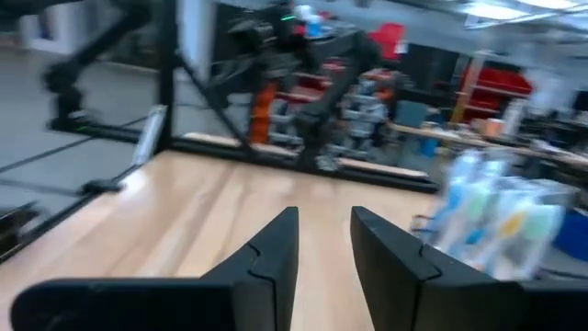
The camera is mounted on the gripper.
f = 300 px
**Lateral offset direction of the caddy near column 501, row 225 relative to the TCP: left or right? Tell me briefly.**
Right for the caddy near column 501, row 225.

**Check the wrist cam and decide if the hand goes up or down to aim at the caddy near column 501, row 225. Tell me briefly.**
Go down to aim at the caddy near column 501, row 225.

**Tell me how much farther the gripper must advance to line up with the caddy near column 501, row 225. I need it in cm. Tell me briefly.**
About 10.4 centimetres along the axis.

